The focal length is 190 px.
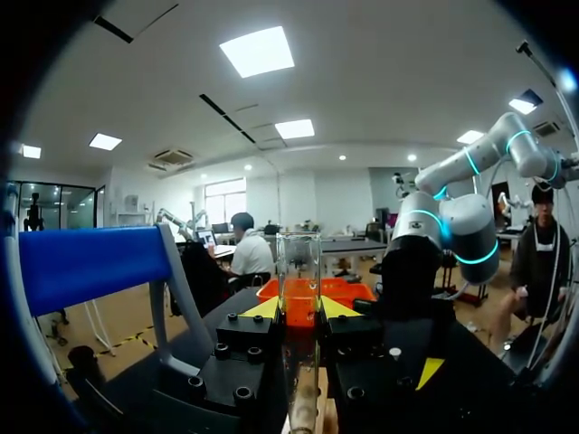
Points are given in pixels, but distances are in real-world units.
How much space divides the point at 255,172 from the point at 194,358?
204.44 inches

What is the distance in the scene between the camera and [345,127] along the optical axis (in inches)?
118.61

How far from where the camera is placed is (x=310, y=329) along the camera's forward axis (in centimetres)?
8.6

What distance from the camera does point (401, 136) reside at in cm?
313.4

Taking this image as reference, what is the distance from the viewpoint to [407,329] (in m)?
0.357

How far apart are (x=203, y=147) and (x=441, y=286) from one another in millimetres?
4779

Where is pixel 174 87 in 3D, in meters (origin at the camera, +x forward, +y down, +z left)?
(1.395, -1.588, 1.422)

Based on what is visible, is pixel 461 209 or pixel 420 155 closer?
pixel 461 209

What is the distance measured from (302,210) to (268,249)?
11.399 feet

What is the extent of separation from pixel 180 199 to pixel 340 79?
5.192m

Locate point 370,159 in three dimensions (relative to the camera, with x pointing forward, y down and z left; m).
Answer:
(4.451, -1.704, -1.814)

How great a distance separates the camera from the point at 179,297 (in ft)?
0.676

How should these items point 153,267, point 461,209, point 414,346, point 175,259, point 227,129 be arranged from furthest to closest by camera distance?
point 227,129 → point 414,346 → point 461,209 → point 175,259 → point 153,267

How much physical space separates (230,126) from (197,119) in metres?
0.567

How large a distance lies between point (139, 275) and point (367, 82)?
2575 mm

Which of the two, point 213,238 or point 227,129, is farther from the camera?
point 227,129

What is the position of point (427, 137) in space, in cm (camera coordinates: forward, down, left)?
(300.1, -182.8, -264.2)

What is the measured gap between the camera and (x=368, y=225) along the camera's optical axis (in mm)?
4577

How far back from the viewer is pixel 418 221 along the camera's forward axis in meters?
0.275

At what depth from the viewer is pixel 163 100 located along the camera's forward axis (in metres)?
1.548

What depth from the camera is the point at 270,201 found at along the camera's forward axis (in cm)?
530.9

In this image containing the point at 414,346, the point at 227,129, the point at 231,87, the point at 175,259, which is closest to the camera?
the point at 175,259
